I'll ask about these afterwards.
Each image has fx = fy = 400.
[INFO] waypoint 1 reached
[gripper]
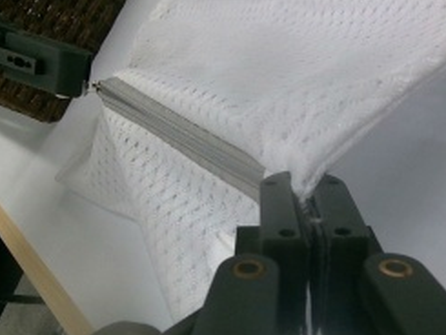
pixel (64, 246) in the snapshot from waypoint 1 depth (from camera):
313mm
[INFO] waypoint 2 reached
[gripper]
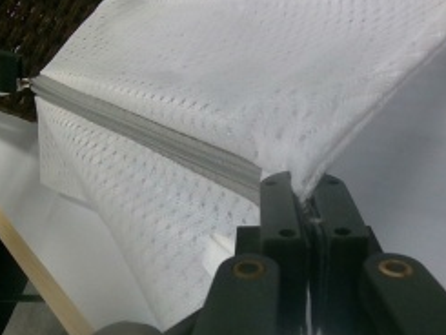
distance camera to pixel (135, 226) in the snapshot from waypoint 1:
261mm
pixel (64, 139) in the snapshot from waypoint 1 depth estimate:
387mm
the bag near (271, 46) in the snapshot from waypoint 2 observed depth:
222mm
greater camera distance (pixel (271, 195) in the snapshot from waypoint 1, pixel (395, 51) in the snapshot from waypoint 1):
Pixel (395, 51) in the snapshot from waypoint 1
